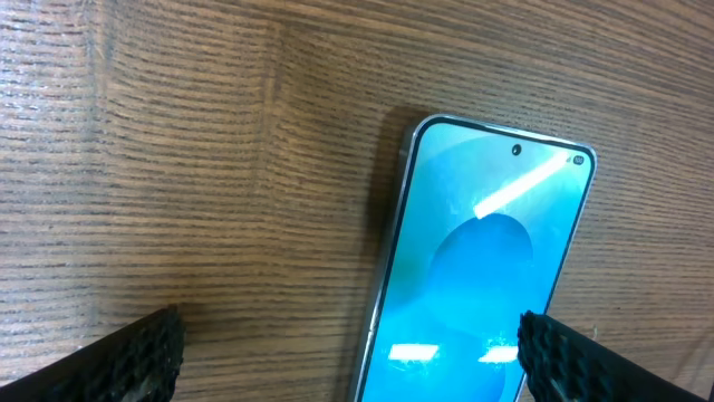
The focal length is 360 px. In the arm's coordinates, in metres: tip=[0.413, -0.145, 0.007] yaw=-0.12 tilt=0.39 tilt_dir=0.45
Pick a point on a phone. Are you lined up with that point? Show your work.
Phone: at (494, 182)
Going straight down, the gripper lands at: (334, 296)
Error right in the image ~ 0.049 m
Error up in the image ~ 0.035 m
Image right, in the arm's axes = (cos(yaw), sin(yaw)) = (cos(-0.12), sin(-0.12)) = (0.993, -0.120)
Image up, in the arm's axes = (-sin(yaw), cos(yaw)) = (0.120, 0.993)
Move = error right * image right + error up * image up = 0.049 * (0.993, -0.120) + 0.035 * (0.120, 0.993) = (0.053, 0.029) m
New position = tip + move = (0.413, -0.145) + (0.053, 0.029) = (0.466, -0.116) m
Distance to move = sqrt(0.053**2 + 0.029**2) = 0.060 m
Lined up (within 0.02 m)? 0.060 >= 0.02, so no
